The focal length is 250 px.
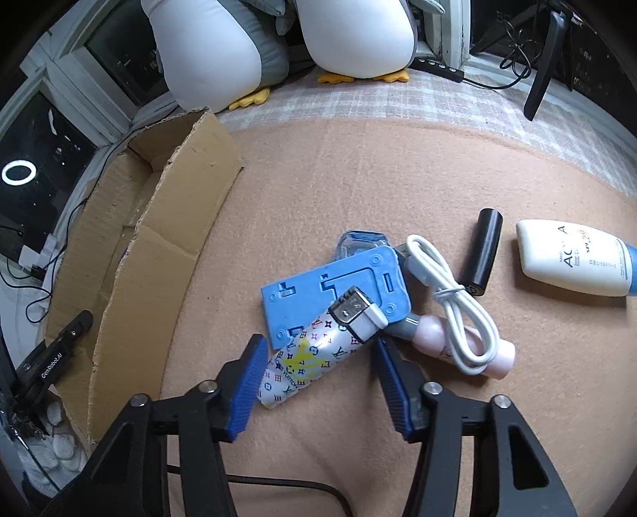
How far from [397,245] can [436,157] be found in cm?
8.3

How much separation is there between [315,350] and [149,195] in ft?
0.83

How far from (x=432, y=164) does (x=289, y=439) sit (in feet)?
0.67

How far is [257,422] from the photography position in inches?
4.90

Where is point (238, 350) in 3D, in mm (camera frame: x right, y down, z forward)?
(-50, 46, 142)

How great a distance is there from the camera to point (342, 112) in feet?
0.64

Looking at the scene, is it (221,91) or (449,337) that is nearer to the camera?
(449,337)

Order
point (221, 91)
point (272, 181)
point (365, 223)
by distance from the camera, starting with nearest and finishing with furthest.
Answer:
point (365, 223) < point (272, 181) < point (221, 91)

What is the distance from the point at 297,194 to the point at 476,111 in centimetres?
19.8

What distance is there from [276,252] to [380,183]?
8.4 centimetres

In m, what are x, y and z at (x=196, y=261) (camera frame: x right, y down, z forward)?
(-0.091, -0.011, 0.166)

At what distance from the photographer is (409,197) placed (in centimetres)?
14.8

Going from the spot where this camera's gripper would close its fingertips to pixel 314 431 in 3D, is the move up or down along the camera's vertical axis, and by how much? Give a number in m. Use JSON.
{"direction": "down", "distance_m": 0.049}

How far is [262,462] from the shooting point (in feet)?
0.38

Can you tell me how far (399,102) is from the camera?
0.18m

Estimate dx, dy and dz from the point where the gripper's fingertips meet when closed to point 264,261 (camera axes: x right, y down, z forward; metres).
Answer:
(-0.037, -0.046, 0.028)

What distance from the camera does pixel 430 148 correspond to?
0.516 feet

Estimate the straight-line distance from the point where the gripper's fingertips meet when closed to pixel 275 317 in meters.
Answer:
0.03

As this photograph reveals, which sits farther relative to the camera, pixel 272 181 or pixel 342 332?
pixel 272 181

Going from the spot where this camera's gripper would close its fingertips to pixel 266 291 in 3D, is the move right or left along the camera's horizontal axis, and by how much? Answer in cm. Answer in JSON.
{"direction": "left", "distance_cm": 3.1}

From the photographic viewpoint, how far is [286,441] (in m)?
0.12

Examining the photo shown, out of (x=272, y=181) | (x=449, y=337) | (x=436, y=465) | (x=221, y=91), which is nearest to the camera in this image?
(x=436, y=465)

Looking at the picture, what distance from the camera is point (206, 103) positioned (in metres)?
0.23

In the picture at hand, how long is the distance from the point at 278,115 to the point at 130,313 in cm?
23.0

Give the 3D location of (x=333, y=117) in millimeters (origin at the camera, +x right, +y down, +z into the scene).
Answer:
(12, -149, 195)

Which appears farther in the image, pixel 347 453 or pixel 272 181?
pixel 272 181

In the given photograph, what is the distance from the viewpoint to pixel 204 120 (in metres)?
0.13
